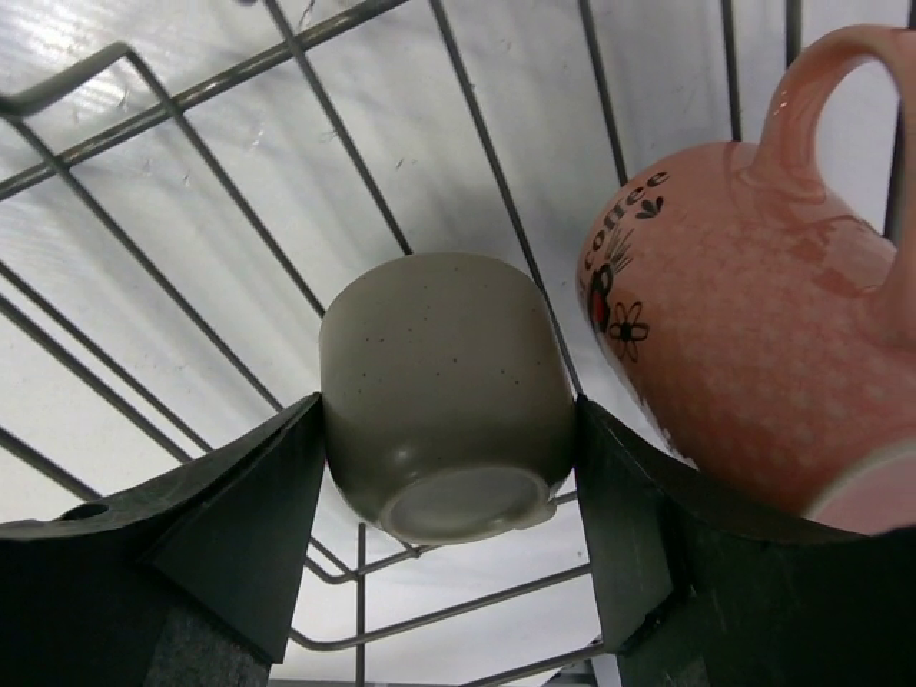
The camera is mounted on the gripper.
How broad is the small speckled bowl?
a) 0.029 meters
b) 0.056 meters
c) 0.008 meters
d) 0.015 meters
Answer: b)
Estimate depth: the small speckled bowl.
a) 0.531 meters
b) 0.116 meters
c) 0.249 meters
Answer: b)
